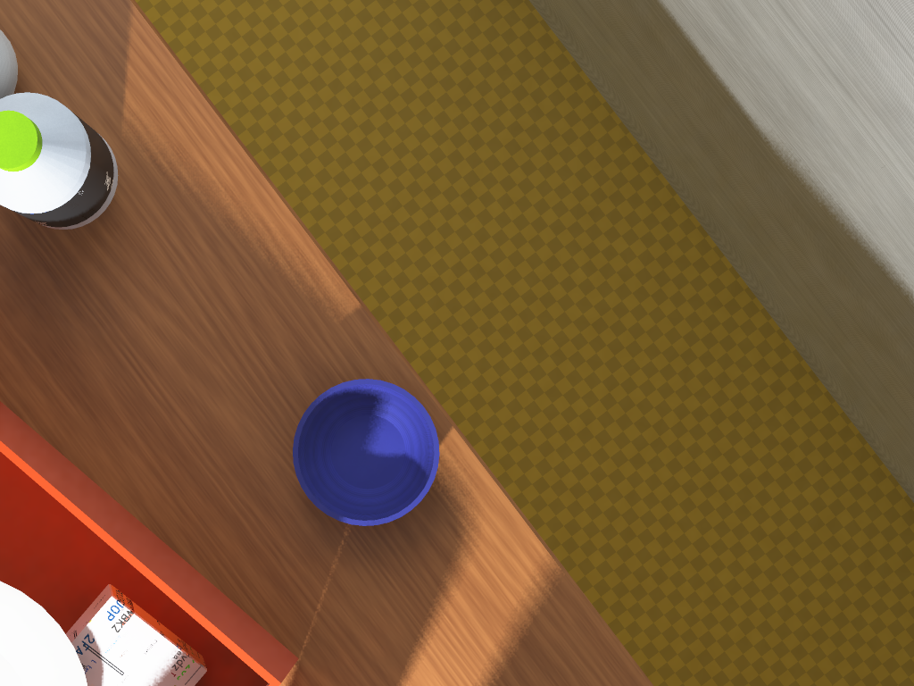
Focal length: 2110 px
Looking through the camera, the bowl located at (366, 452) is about 1.2m away.
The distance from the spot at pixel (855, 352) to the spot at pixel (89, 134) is 0.8m.
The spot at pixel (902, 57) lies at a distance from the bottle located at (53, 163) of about 0.4m.
